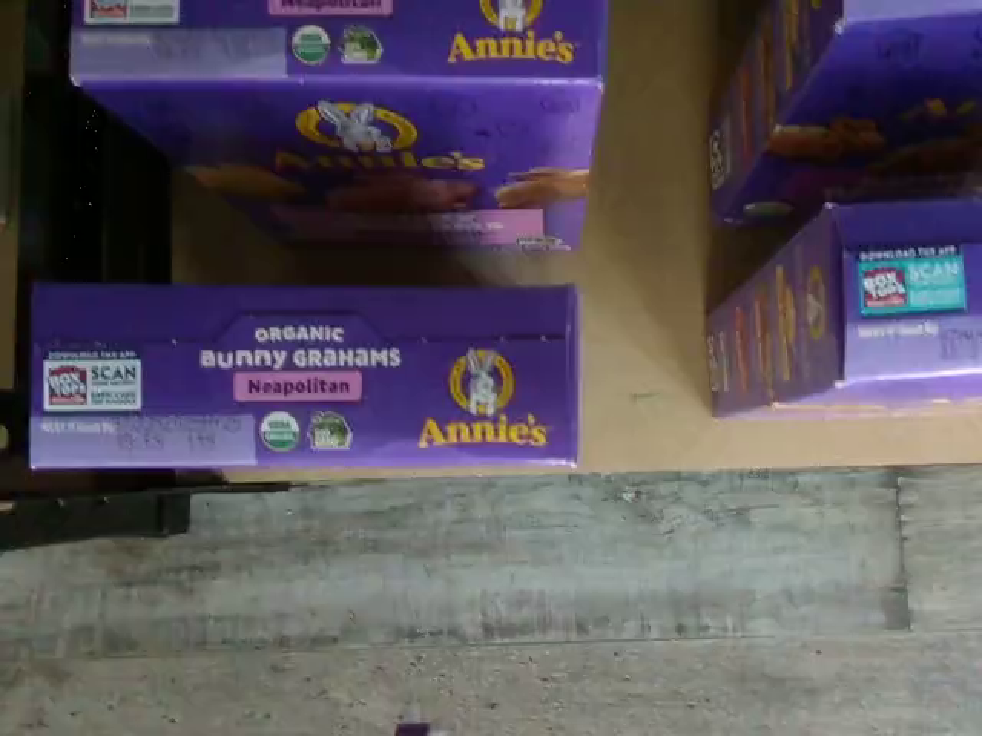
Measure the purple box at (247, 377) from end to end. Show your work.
Real span ≈ 13.5 cm
Endpoints: (34, 377), (577, 377)
Apparent span = 577 − 34 = 543 px
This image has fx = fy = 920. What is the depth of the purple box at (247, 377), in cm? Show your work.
Depth = focal length × real span ÷ apparent span = 920 × 13.5 ÷ 543 = 22.9 cm
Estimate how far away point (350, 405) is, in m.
0.23
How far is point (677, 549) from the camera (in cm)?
48.5
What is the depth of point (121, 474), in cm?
39.6
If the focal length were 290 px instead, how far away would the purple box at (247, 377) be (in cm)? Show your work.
Depth = focal length × real span ÷ apparent span = 290 × 13.5 ÷ 543 = 7.2 cm
